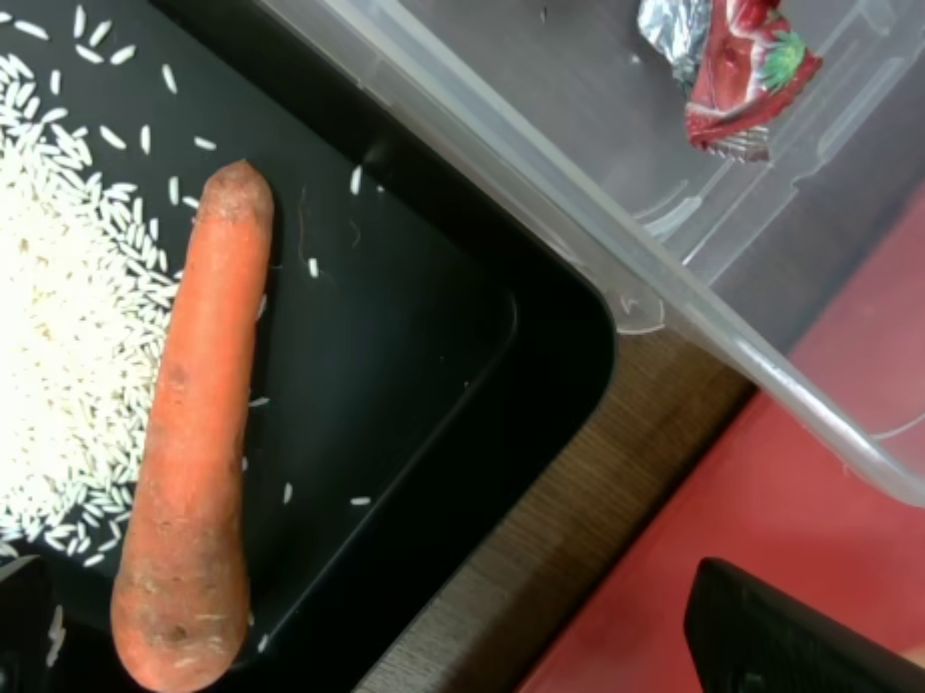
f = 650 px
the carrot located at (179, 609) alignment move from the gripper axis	left 5.2 centimeters / down 6.1 centimeters
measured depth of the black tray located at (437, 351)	19.7 centimeters
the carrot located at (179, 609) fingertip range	9.6 centimeters
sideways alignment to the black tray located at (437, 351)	right 1.8 centimeters
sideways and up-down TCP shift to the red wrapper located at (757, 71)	right 9.3 centimeters / up 6.7 centimeters
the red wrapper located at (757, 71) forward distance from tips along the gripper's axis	10.1 centimeters
